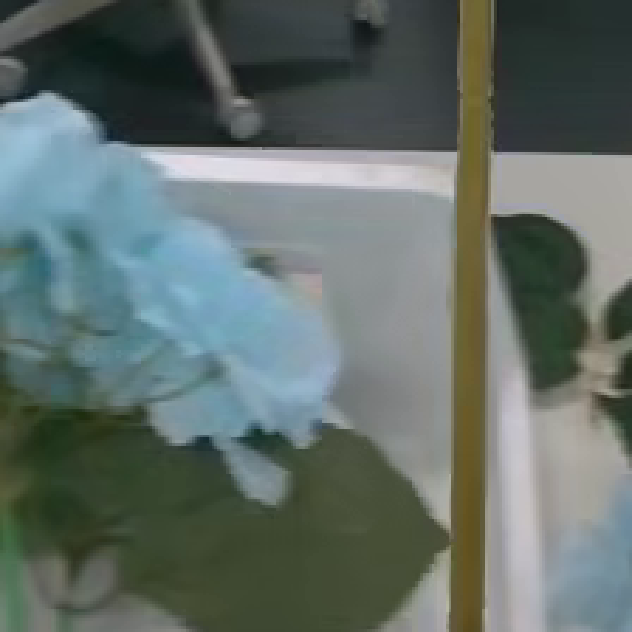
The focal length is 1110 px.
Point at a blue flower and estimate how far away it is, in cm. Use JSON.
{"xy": [83, 269], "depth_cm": 31.0}
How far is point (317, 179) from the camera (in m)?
0.387
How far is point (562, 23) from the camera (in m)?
2.115
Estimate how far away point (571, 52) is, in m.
2.052
